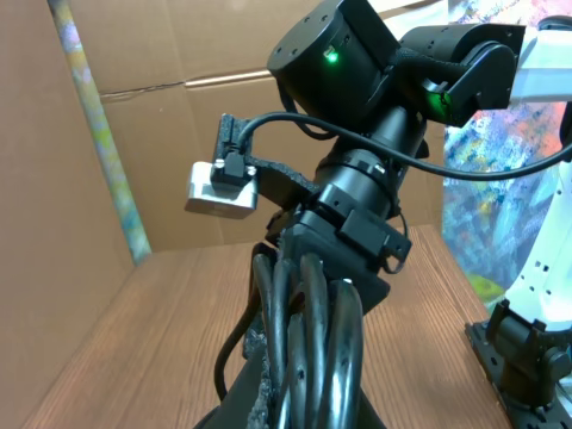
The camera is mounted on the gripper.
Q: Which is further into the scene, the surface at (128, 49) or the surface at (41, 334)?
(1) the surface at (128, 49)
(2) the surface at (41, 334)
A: (1) the surface at (128, 49)
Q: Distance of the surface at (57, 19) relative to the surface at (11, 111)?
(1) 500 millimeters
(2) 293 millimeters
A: (2) 293 millimeters
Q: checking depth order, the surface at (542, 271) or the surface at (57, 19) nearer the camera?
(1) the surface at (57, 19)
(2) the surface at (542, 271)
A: (2) the surface at (542, 271)
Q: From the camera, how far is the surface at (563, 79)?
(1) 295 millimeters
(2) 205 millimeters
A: (1) 295 millimeters
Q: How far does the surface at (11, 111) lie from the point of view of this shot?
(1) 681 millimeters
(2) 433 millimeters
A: (1) 681 millimeters
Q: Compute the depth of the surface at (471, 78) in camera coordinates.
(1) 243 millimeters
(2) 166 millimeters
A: (1) 243 millimeters
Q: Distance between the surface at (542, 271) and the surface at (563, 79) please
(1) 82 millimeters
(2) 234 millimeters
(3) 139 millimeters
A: (2) 234 millimeters
